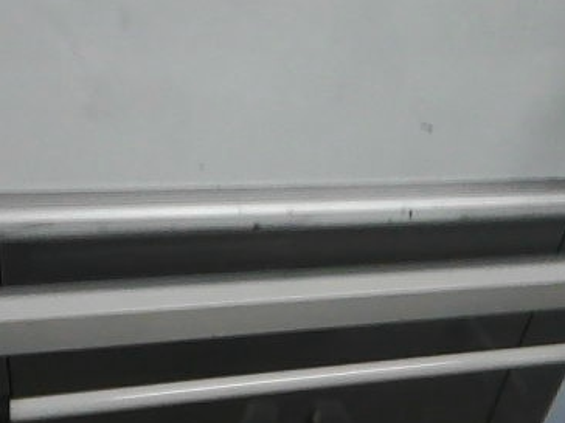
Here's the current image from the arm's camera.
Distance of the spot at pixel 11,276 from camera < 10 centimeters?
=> No.
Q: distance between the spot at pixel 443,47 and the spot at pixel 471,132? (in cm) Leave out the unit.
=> 4.0
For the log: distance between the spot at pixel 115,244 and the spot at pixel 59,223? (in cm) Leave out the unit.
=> 2.4
